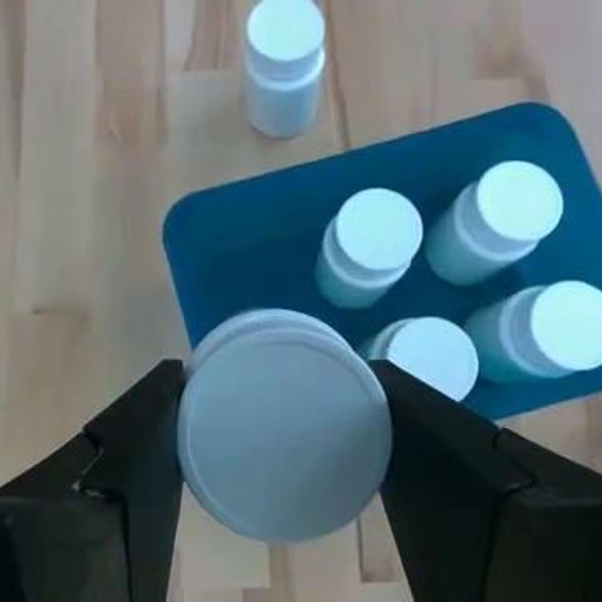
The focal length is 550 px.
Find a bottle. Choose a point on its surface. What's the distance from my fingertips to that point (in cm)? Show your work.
Where the fingertips would meet: at (286, 390), depth ~ 10.9 cm
Bottle: at (283, 27), depth ~ 24.8 cm
Forward = object depth - fingertip depth = 24.8 - 10.9 = 13.9 cm
Right of the fingertips ~ 1.2 cm
Down from the fingertips ~ -14.2 cm
Distance = sqrt(forward**2 + right**2 + down**2) = sqrt(13.9**2 + 1.2**2 + (-14.2)**2) = 19.9 cm
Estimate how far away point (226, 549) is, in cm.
27.0
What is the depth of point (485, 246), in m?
0.235
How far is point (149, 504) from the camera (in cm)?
7.2
